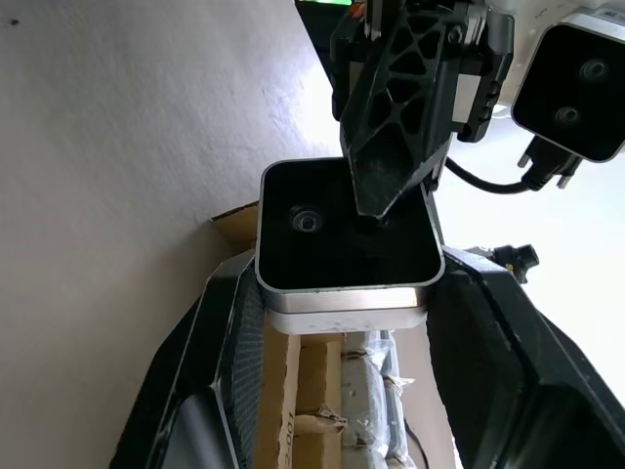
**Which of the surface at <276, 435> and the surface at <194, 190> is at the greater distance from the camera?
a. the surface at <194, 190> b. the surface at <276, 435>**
a

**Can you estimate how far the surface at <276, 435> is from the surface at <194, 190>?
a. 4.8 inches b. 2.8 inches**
a

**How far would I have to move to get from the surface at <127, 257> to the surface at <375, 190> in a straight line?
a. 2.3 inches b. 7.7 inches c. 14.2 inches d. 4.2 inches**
d

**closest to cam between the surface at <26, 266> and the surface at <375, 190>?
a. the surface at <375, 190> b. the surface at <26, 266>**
a

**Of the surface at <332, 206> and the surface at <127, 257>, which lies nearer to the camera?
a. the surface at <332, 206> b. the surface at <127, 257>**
a

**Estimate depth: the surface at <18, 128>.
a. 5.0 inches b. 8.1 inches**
a

